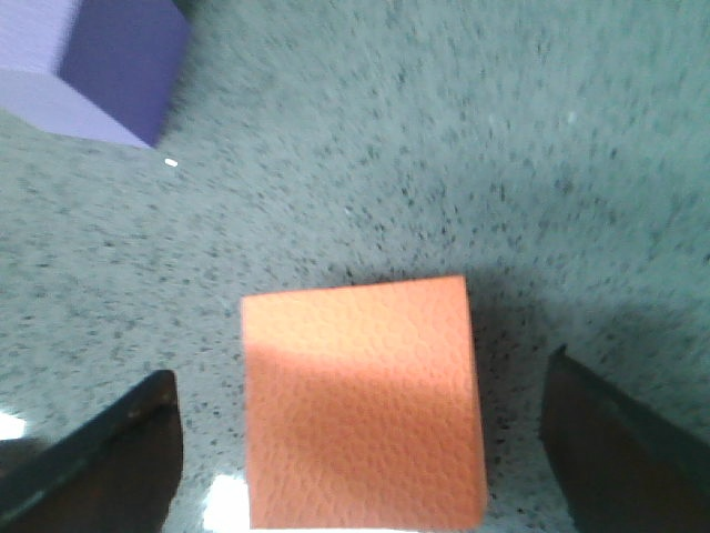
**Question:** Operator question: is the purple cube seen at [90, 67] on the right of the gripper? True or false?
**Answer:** false

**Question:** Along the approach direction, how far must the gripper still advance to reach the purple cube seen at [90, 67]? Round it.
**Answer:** Around 10 cm to go.

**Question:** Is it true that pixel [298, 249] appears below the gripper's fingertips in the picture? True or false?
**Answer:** False.

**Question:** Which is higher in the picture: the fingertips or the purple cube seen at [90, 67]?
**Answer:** The purple cube seen at [90, 67] is higher in the picture.

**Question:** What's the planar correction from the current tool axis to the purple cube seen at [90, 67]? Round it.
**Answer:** Shift 9 cm to the left and 6 cm up.

